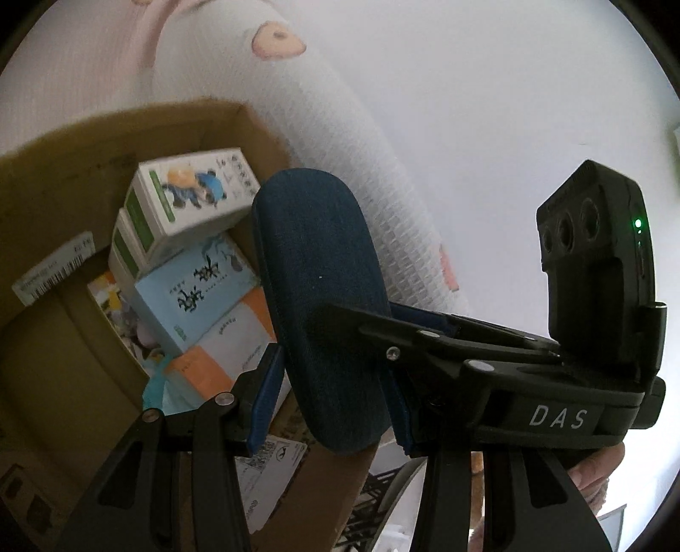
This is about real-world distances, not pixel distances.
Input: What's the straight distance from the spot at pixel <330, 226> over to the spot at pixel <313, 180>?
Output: 2.6 centimeters
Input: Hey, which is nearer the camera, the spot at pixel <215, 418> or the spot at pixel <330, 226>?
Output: the spot at pixel <215, 418>
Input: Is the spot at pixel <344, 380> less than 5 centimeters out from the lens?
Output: no
